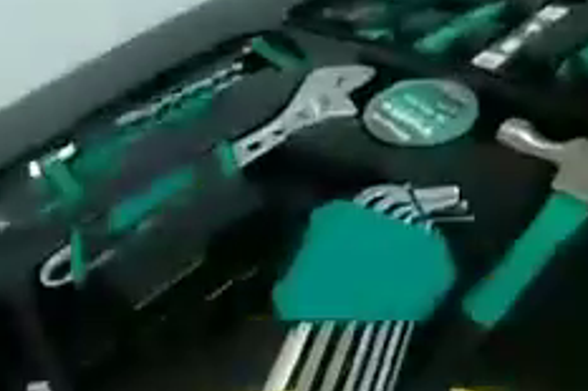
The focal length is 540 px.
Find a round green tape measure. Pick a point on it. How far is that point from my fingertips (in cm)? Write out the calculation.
Where the fingertips would meet: pixel (351, 362), depth ≈ 12.4 cm
Round green tape measure: pixel (422, 112), depth ≈ 24.9 cm
Forward = object depth − fingertip depth = 24.9 − 12.4 = 12.5 cm
Right of the fingertips ≈ 3.1 cm
Down from the fingertips ≈ -7.1 cm
Straight-line distance = √(forward² + right² + down²) = √(12.5² + 3.1² + (-7.1)²) = 14.7 cm
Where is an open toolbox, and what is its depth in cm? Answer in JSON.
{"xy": [152, 273], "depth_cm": 19.2}
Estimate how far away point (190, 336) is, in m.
0.17
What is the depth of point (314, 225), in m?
0.20
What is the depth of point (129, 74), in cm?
44.5
